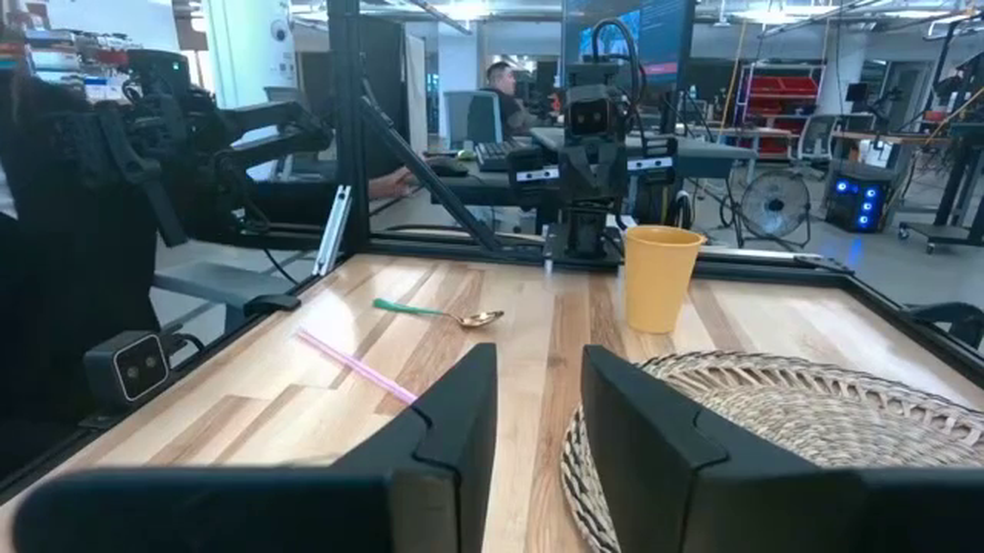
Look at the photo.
Q: Does a tool sliding straight from the green handle at pixel (380, 301) to the cup at pixel (661, 246) move toward the image's left edge?
A: No
Q: To push the cup at pixel (661, 246) off the farther of the photo's left and right edges, which side of it do I poke, right or left?
A: Right
